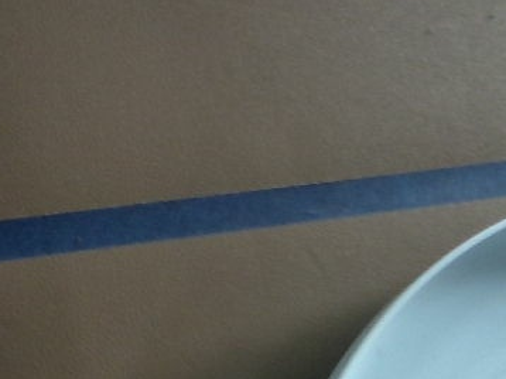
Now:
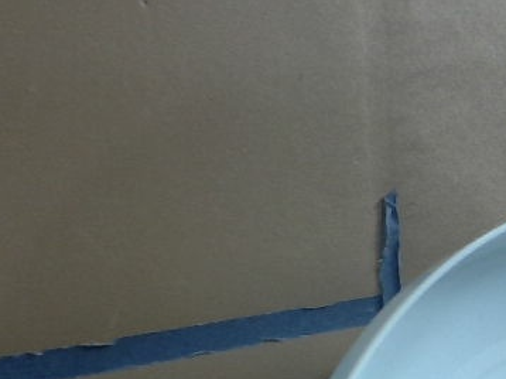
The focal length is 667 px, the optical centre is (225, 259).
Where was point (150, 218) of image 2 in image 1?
out of view
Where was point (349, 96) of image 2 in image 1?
out of view
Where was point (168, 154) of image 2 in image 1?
out of view
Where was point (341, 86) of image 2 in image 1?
out of view
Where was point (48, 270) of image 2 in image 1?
out of view
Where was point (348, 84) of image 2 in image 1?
out of view
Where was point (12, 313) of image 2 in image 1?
out of view
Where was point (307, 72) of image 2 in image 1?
out of view
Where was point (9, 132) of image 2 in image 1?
out of view
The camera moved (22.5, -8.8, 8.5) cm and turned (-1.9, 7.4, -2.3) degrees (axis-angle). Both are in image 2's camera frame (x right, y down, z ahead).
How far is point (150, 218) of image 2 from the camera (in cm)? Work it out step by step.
In image 1: out of view, so can't triangulate
Estimated depth ≈ 19.4 cm
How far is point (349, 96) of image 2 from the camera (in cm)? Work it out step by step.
In image 1: out of view, so can't triangulate
Estimated depth ≈ 21.4 cm
